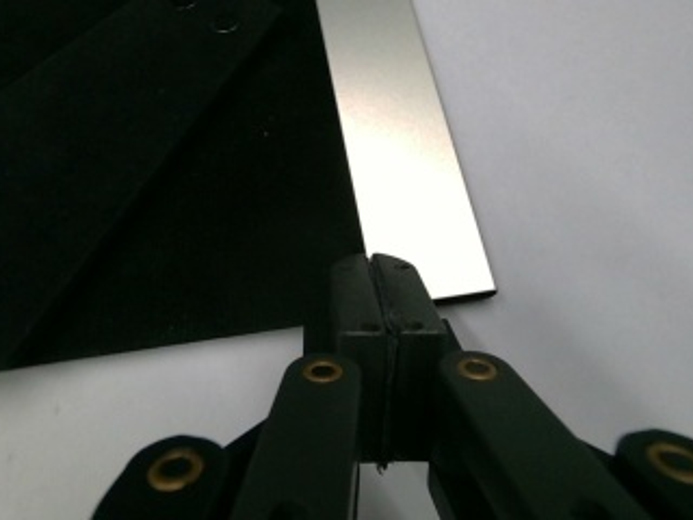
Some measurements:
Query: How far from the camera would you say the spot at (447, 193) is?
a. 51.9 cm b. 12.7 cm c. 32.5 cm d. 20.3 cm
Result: b. 12.7 cm
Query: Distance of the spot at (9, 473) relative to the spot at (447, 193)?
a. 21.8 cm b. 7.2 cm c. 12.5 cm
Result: c. 12.5 cm
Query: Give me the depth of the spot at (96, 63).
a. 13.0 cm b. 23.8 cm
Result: a. 13.0 cm
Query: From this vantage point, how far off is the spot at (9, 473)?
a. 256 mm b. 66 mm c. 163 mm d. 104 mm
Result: d. 104 mm
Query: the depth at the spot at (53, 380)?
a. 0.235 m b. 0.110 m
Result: b. 0.110 m
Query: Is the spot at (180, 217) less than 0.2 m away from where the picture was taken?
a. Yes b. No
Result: a. Yes
